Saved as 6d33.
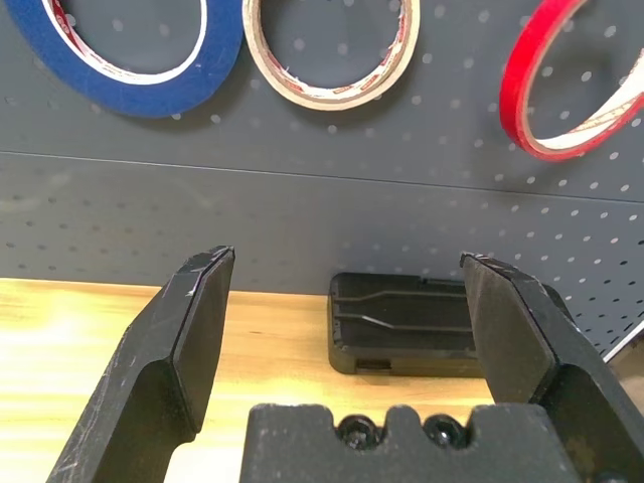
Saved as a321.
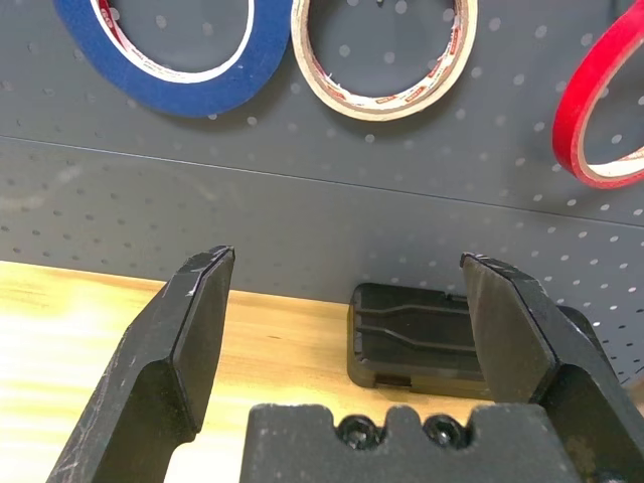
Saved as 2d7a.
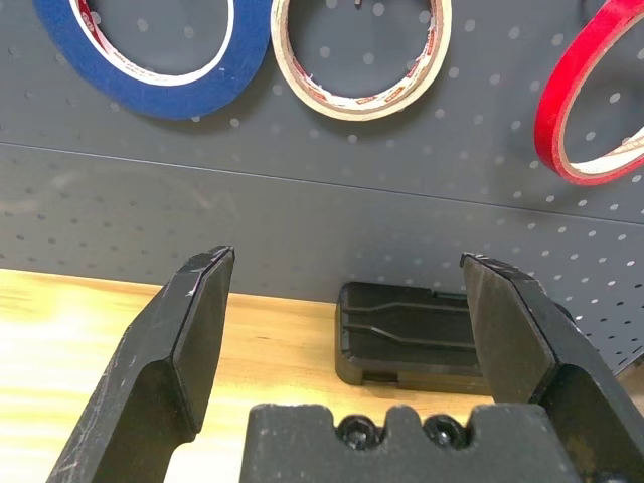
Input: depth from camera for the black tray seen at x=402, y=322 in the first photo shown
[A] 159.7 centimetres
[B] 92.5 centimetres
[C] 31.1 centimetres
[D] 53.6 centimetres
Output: C
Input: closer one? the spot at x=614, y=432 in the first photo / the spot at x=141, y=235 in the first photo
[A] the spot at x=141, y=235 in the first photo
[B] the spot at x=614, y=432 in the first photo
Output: B
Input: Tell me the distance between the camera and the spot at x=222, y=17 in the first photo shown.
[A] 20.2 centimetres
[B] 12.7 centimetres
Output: A
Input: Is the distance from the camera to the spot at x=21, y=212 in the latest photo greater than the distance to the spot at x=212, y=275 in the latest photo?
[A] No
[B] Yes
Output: B
